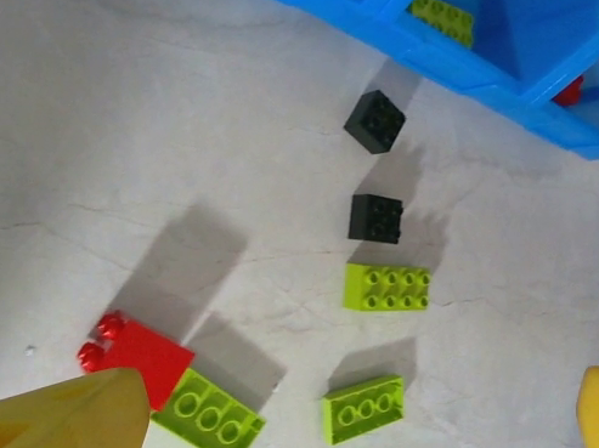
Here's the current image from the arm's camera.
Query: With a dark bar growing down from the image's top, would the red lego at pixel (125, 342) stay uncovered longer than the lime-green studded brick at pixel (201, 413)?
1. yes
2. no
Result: 2. no
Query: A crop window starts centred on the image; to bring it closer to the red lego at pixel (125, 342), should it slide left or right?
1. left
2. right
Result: 1. left
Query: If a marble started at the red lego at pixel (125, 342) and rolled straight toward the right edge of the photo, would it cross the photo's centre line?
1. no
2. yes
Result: 2. yes
